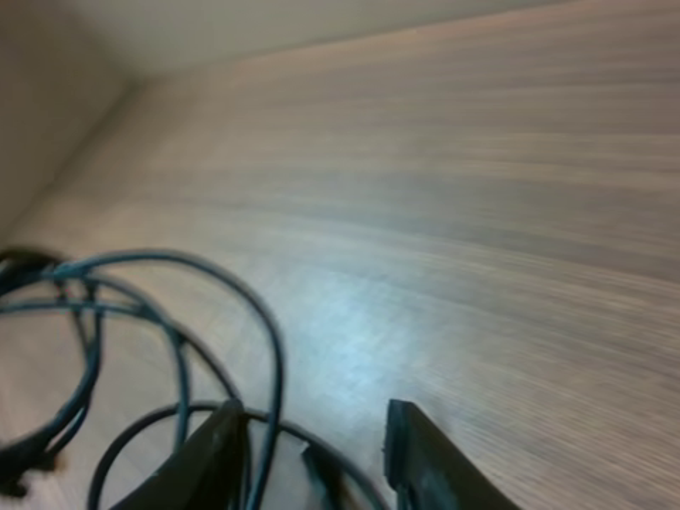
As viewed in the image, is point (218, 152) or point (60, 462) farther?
point (218, 152)

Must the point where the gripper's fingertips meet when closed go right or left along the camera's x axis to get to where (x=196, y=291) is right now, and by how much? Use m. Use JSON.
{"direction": "left", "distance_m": 0.123}

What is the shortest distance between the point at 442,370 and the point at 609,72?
227 mm

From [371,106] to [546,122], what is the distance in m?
0.161

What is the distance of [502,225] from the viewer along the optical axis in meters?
0.285

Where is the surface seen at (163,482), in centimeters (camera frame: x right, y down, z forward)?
(-2.4, 3.0, 6.0)

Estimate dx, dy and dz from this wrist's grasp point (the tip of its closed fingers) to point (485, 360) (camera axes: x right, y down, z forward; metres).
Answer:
(0.080, 0.021, 0.150)

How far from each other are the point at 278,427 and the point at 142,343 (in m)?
0.181

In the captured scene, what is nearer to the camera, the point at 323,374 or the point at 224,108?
the point at 323,374

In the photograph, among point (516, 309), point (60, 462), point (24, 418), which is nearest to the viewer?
point (516, 309)

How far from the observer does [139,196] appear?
1.867ft

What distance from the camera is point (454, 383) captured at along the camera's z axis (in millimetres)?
246

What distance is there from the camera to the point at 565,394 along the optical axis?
217mm

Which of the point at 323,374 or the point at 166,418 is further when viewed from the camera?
the point at 166,418

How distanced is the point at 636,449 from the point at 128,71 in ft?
3.115

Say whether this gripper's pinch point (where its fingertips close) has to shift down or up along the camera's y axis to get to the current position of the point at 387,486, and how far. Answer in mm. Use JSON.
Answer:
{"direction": "down", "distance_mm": 83}

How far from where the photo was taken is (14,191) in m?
0.767

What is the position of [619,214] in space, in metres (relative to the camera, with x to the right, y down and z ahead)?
(0.151, -0.022, 0.252)

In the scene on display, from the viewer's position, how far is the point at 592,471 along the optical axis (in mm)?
196

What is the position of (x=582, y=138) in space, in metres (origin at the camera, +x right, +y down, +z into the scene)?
(0.151, -0.073, 0.291)

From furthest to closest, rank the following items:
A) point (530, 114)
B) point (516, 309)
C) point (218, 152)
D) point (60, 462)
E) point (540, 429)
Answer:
point (218, 152) > point (60, 462) > point (530, 114) > point (516, 309) > point (540, 429)

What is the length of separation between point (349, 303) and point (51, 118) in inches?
29.75

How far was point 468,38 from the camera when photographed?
40.5 centimetres

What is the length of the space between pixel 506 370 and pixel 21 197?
33.61 inches

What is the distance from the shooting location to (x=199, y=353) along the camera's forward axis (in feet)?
1.168

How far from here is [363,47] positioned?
1.611ft

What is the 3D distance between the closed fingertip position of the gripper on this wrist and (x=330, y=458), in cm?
17.9
